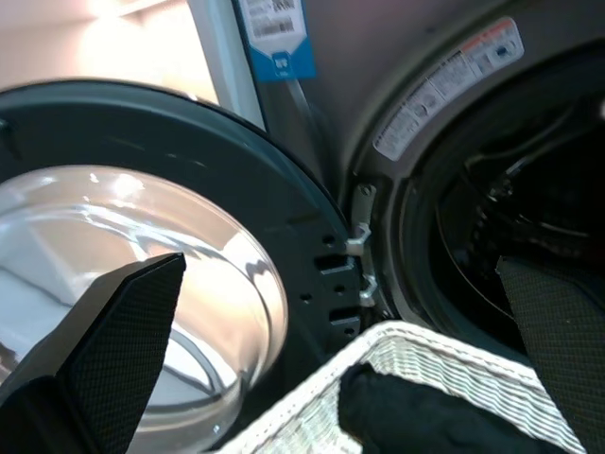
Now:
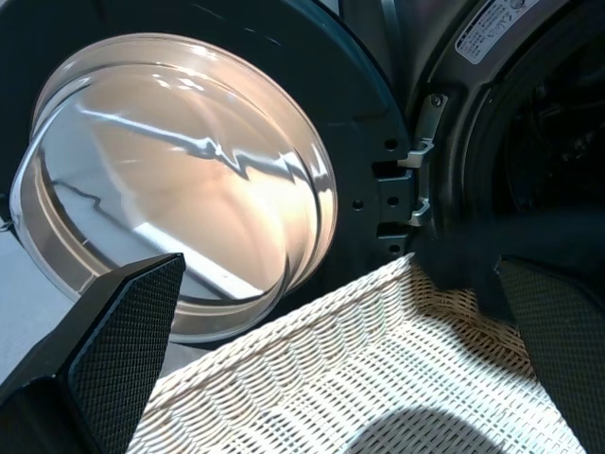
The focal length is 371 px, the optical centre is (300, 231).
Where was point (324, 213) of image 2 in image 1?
[273, 309]
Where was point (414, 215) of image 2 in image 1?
[363, 296]
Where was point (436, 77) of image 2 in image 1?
[362, 170]
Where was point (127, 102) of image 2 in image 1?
[51, 238]
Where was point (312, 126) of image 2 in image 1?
[249, 233]
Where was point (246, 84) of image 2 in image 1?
[175, 205]
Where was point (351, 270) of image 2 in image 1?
[309, 357]
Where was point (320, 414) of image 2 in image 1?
out of view
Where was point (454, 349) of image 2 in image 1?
hidden
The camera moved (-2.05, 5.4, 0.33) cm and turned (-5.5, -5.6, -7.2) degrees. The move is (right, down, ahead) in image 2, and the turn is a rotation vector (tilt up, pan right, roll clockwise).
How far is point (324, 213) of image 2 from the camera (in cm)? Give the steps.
In image 1: (273, 309)
Lens distortion: small
With the camera's turn undone = (273, 309) rotated by (5.5, 5.6, 7.2) degrees = (302, 271)
Disparity in y = 271 - 213 = 58 px
Pixels from centre = 271 - 231 = 40 px
Depth = (focal length * move down - pixels from centre * move ahead) / disparity = (371 * 5.4 - 40 * 0.33) / 58 = (2003.4 - 13.2) / 58 = 1990.2 / 58 = 34.3 cm
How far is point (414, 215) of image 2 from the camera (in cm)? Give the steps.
In image 1: (363, 296)
Lens distortion: small
With the camera's turn undone = (363, 296) rotated by (5.5, 5.6, 7.2) degrees = (393, 270)
Disparity in y = 270 - 215 = 55 px
Pixels from centre = 270 - 231 = 39 px
Depth = (focal length * move down - pixels from centre * move ahead) / disparity = (371 * 5.4 - 39 * 0.33) / 55 = (2003.4 - 12.87) / 55 = 1990.53 / 55 = 36.2 cm
